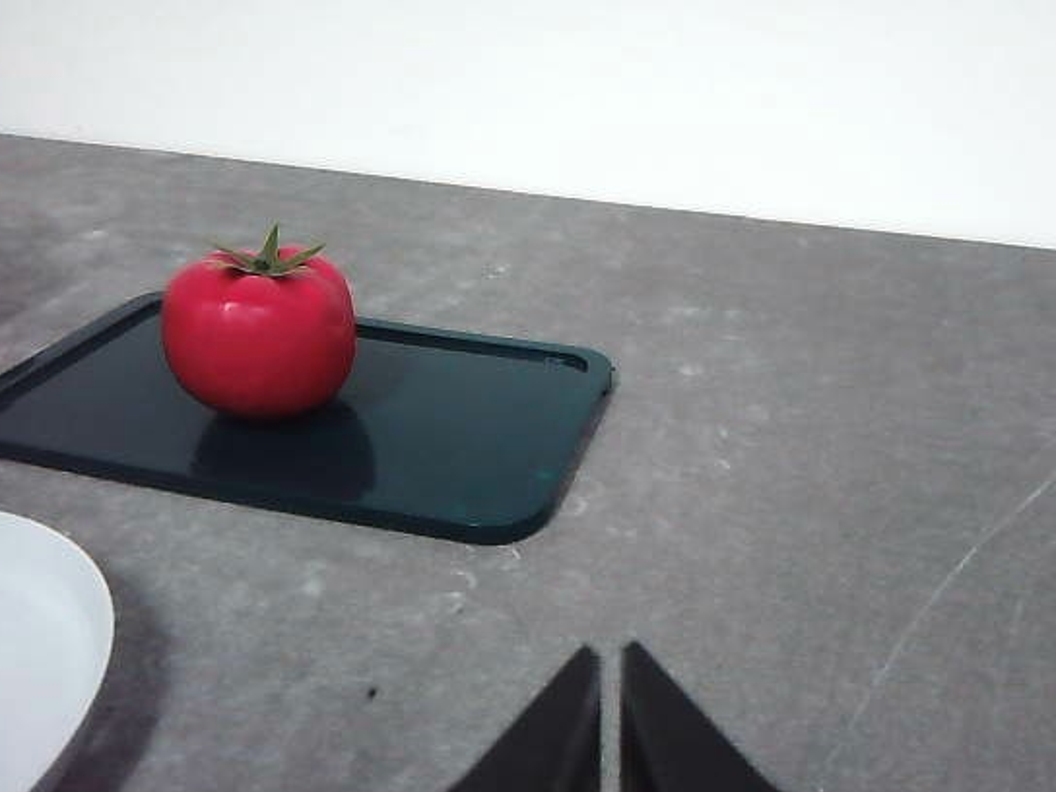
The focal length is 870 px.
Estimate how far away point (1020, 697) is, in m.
0.28
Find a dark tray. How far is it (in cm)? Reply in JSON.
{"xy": [455, 435], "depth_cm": 38.8}
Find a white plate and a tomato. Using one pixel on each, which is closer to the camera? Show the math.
White plate: pixel (43, 620), depth ≈ 28.1 cm
Tomato: pixel (261, 330), depth ≈ 35.2 cm
Compare the depths: 28.1 < 35.2
Closer: white plate
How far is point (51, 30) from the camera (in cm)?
72.4
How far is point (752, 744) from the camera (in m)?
0.26
